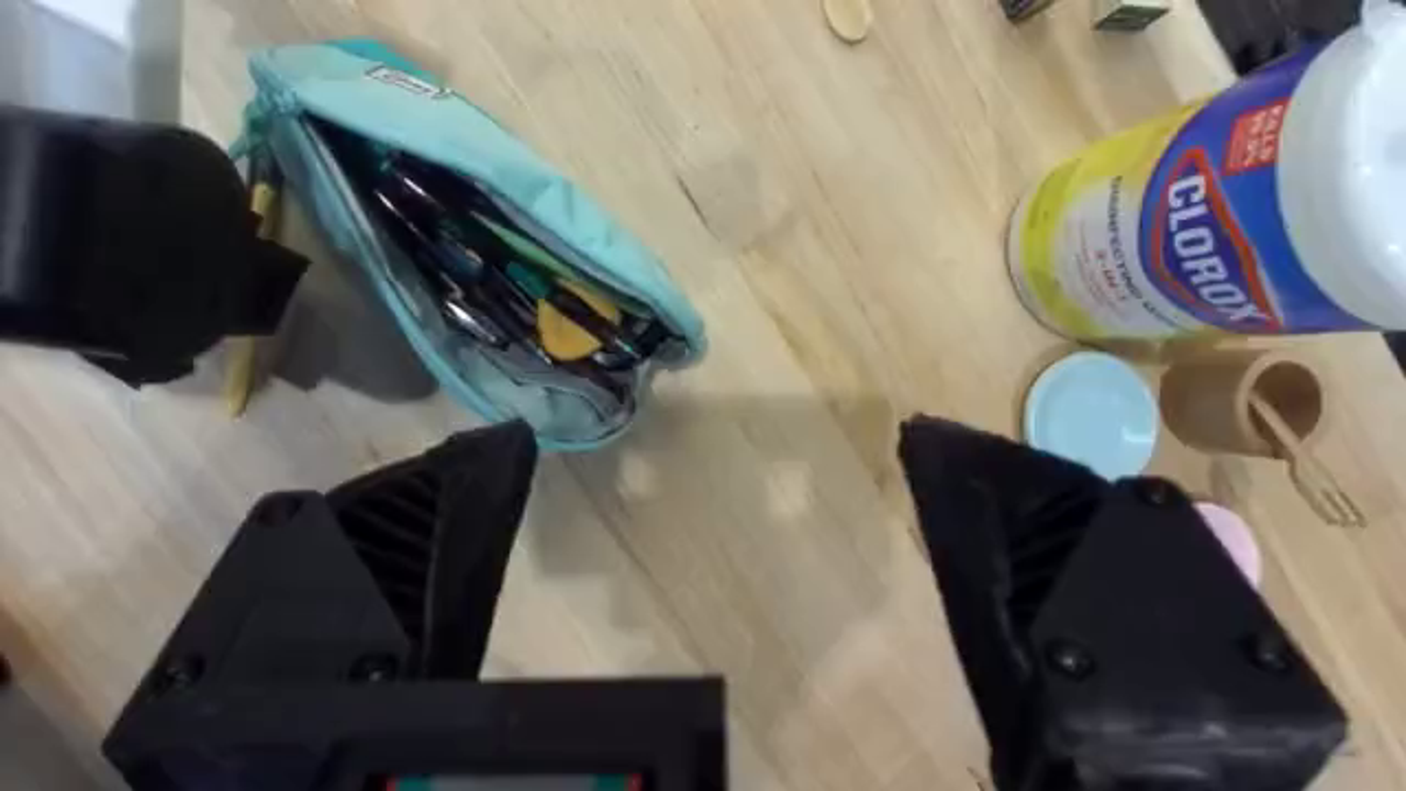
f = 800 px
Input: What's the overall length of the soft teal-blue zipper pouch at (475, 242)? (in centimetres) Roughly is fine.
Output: 22 cm
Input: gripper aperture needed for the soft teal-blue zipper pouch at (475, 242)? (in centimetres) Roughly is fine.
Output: 9 cm
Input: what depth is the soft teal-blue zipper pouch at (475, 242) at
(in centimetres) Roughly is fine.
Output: 38 cm
